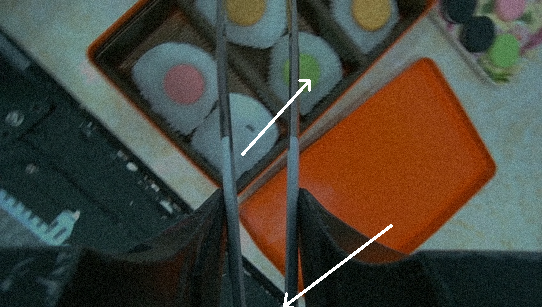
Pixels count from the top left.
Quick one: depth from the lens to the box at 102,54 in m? 0.263 metres
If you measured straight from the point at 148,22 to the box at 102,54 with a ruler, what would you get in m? 0.057 metres
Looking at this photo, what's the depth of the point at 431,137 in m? 0.380 metres
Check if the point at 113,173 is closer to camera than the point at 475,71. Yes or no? yes
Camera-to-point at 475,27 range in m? 0.360 metres
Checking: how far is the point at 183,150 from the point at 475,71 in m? 0.404 metres
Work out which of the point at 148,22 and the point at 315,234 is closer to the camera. the point at 315,234
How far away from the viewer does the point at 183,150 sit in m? 0.276 metres
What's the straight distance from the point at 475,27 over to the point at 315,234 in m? 0.419 metres
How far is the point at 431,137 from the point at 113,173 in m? 0.410 metres
